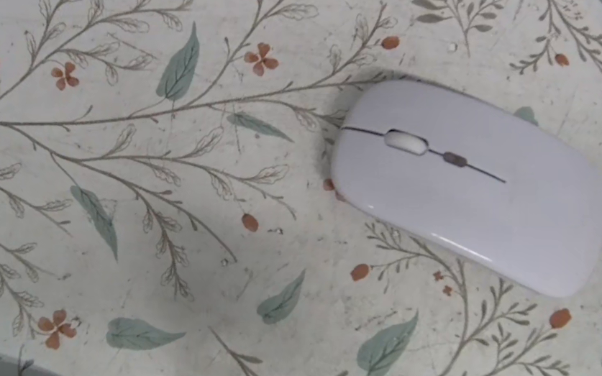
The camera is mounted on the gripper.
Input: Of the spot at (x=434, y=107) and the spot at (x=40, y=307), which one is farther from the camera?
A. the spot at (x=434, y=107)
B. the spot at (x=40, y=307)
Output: A. the spot at (x=434, y=107)
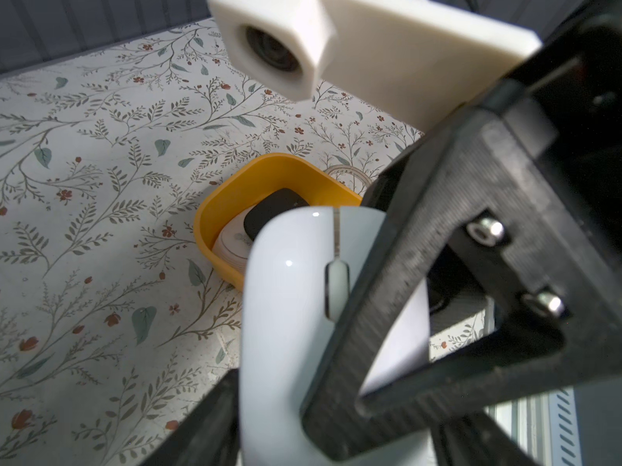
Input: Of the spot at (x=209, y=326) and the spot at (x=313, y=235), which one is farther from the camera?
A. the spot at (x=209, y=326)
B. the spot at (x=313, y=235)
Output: A. the spot at (x=209, y=326)
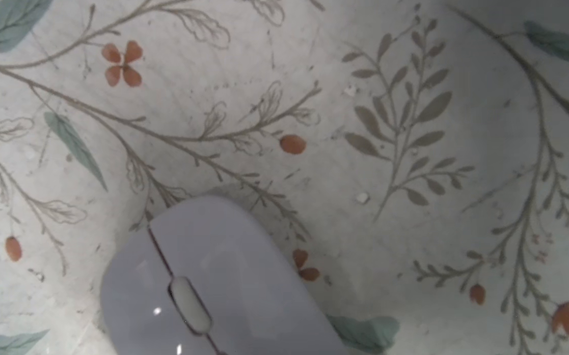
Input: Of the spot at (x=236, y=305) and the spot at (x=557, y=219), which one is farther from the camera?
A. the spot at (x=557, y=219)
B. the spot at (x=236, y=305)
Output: A. the spot at (x=557, y=219)
